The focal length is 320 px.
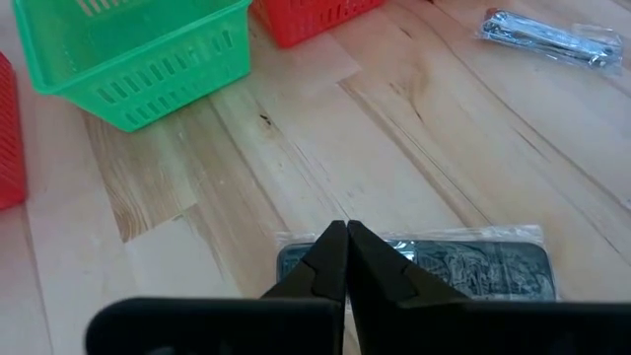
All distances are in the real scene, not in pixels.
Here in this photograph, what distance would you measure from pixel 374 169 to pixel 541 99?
0.371 ft

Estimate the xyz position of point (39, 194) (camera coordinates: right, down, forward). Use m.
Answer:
(-0.163, 0.009, 0.186)

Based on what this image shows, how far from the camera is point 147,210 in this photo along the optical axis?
0.18 metres

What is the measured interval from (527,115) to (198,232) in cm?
19.9

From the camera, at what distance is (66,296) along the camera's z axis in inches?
6.24

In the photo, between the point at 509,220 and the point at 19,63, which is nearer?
the point at 509,220

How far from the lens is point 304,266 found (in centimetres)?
7.1

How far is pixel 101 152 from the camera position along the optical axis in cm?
19.7

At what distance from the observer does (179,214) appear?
0.17 m

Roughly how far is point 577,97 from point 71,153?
31.2 centimetres

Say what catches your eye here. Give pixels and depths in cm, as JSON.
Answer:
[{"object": "dark packet", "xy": [463, 265], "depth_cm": 14.9}, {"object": "green basket", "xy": [129, 59], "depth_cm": 15.2}]

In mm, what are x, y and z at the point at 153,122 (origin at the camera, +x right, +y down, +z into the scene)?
(-105, -36, 204)

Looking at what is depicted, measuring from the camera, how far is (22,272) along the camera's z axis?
0.17 metres

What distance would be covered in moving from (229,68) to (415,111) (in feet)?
0.39

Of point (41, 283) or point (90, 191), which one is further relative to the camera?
point (90, 191)

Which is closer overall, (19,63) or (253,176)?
(253,176)

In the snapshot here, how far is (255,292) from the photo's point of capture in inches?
6.03

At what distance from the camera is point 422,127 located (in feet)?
0.62
